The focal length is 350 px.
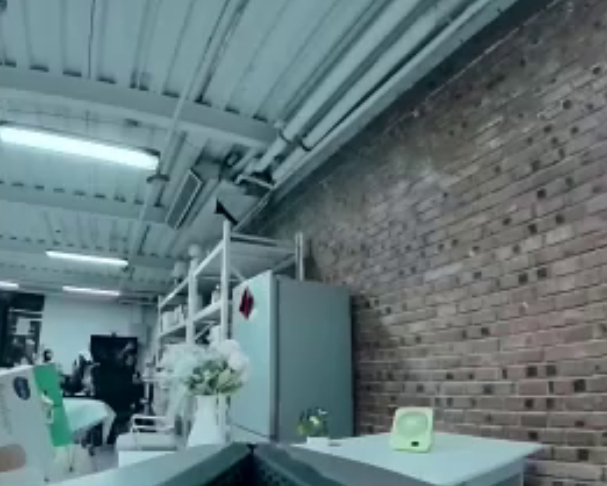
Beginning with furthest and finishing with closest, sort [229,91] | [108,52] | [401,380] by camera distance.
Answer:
[229,91], [108,52], [401,380]

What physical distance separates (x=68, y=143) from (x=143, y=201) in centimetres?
182.8

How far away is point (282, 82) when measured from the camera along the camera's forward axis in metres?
2.431

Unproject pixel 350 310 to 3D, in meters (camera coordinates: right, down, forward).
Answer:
(0.280, 0.395, 2.058)

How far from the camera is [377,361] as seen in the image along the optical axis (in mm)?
1887

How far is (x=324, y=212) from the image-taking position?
2575mm

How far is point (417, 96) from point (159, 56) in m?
1.633

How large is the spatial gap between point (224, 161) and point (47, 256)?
2.907 metres

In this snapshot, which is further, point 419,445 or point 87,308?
point 87,308

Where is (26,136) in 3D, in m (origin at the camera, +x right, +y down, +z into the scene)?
(-1.952, -0.828, 2.037)

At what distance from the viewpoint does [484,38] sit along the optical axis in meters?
1.555

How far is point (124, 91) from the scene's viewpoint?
224.6 centimetres

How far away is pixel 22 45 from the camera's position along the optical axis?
1.744m

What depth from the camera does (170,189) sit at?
377.7cm

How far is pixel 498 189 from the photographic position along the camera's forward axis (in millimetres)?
1443

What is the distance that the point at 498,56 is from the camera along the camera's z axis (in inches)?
58.41

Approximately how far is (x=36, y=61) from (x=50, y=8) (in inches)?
19.71

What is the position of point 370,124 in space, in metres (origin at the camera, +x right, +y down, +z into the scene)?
(0.443, -0.768, 2.258)

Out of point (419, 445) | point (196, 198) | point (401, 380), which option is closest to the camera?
point (419, 445)

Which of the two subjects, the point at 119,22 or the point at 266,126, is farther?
the point at 266,126

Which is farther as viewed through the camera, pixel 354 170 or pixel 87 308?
pixel 87 308

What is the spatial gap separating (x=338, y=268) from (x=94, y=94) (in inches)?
82.18

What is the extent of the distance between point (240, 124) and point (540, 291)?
226.9cm
